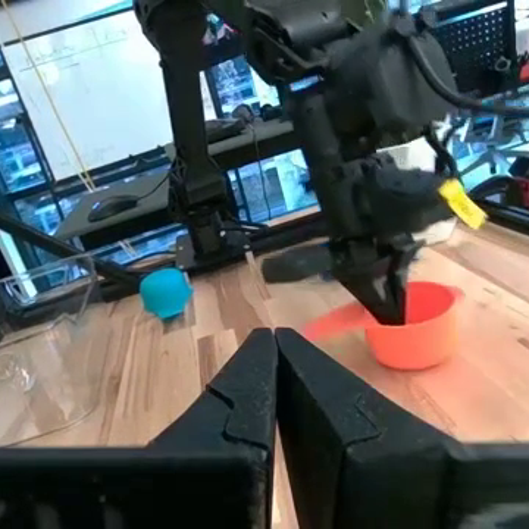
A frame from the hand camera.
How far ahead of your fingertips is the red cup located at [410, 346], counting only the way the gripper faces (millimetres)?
That'd be 239 mm.
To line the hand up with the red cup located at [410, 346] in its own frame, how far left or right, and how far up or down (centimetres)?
It's 13.3 cm right and 13.7 cm down in the gripper's frame.
